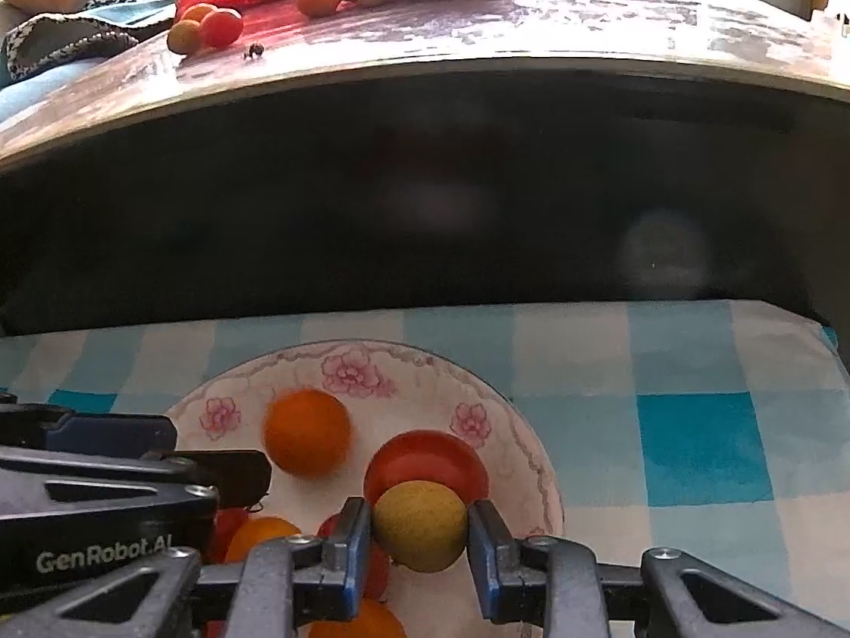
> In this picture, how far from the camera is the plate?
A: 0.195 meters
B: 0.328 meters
A: 0.195 meters
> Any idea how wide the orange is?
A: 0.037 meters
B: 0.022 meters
A: 0.037 meters
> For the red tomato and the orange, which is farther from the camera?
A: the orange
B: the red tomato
A: the orange
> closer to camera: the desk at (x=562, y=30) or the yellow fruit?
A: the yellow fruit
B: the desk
A: the yellow fruit
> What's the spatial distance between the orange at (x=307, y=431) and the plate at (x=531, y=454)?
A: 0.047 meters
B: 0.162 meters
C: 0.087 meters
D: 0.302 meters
C: 0.087 meters
